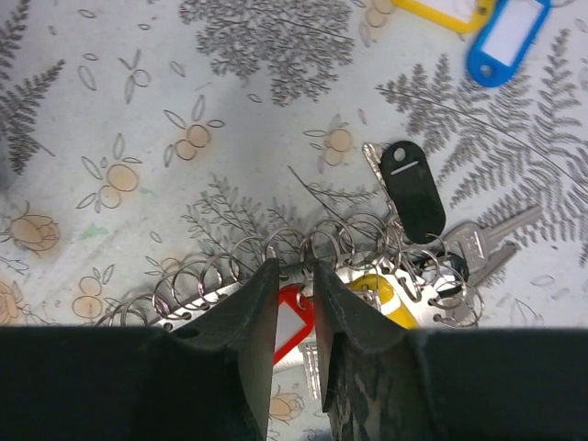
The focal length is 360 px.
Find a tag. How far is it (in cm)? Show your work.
Location: (501, 46)
Edges: (488, 25), (528, 49)
Span in pixels = √((528 - 488)² + (49 - 25)²) = 47 px
Real span ≈ 2.0 cm
Distance from the camera = focal length · real span / span in pixels = 360 · 2.0 / 47 = 15.3 cm
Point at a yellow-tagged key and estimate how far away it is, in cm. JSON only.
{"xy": [395, 310], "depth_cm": 17.1}
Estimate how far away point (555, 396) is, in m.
0.031
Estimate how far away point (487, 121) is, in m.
0.163
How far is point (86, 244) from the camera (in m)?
0.154
